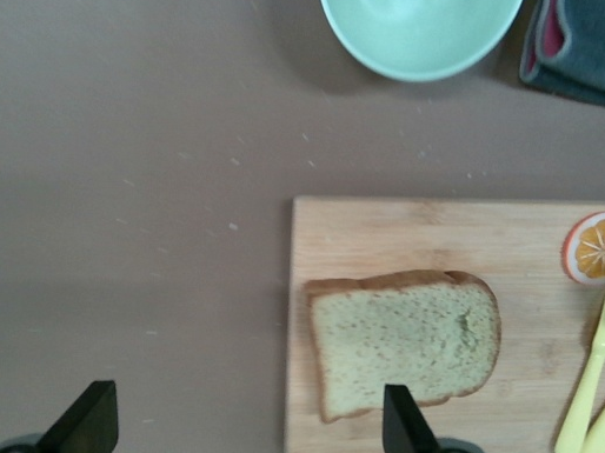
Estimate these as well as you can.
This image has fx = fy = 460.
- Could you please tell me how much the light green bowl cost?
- I'm sorry, but I can't tell the bowl's price from the photo.
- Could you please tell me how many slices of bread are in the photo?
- There is one slice of bread.
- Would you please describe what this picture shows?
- A gripper's dark fingers reach in over a grey surface, where a wooden board holds a slice of bread, a citrus slice and pale yellow-green utensils, with a light green bowl and a folded dark cloth nearby.
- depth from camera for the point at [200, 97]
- 311 mm
